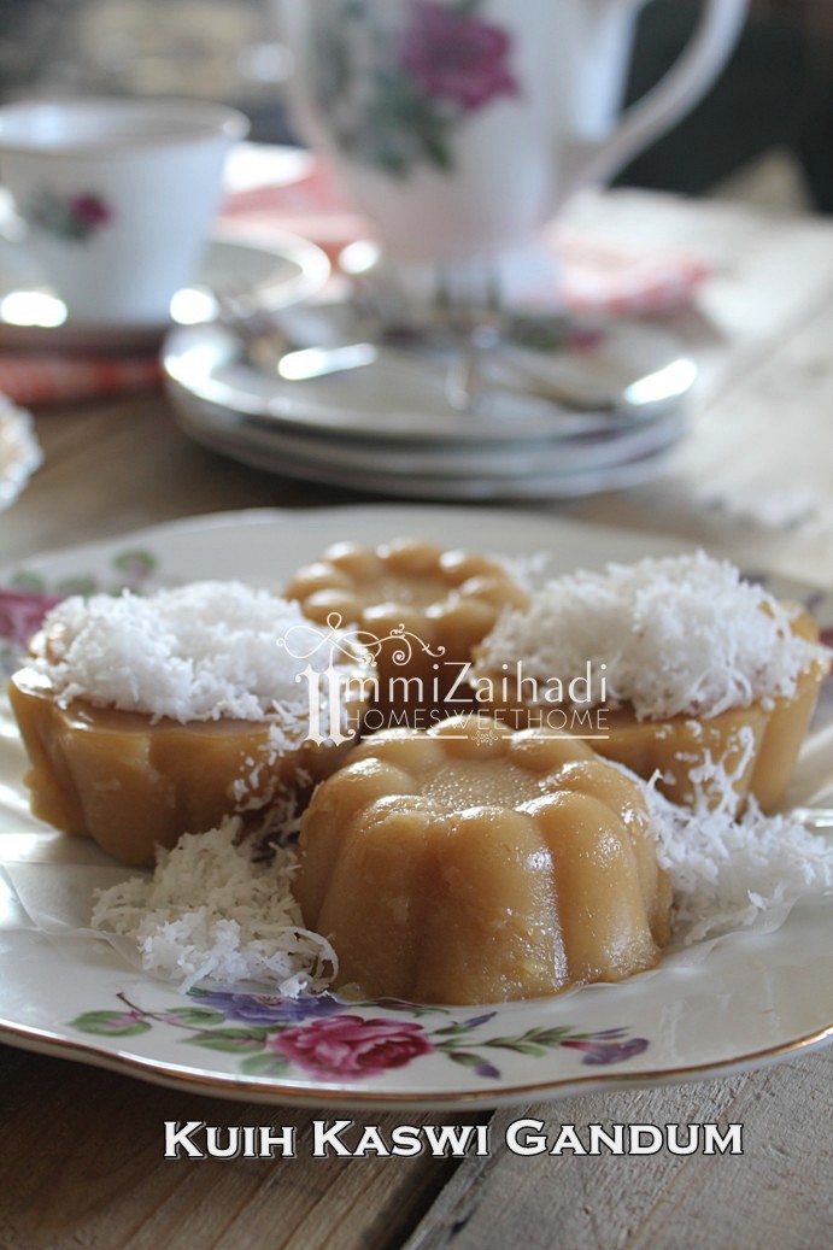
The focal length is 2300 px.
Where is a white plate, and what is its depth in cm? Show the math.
Pixel: (418, 389)
Edges: (174, 389), (688, 389)
Apparent size = 688 - 174 = 514 px
Real size ≈ 16.2 cm
Depth = focal length × real size / apparent size = 2300 × 16.2 / 514 = 72.5 cm
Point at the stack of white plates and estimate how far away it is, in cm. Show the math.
Pixel: (426, 427)
Edges: (174, 408), (680, 427)
Apparent size = √((680 - 174)² + (427 - 408)²) = 506 px
Real size ≈ 15.5 cm
Depth = focal length × real size / apparent size = 2300 × 15.5 / 506 = 70.5 cm
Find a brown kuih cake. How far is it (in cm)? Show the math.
Pixel: (479, 866)
Edges: (299, 846), (667, 884)
Apparent size = √((667 - 299)² + (884 - 846)²) = 370 px
Real size ≈ 7.4 cm
Depth = focal length × real size / apparent size = 2300 × 7.4 / 370 = 46.0 cm
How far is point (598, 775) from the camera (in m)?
0.476
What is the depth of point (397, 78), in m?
0.778
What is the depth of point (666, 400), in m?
0.719
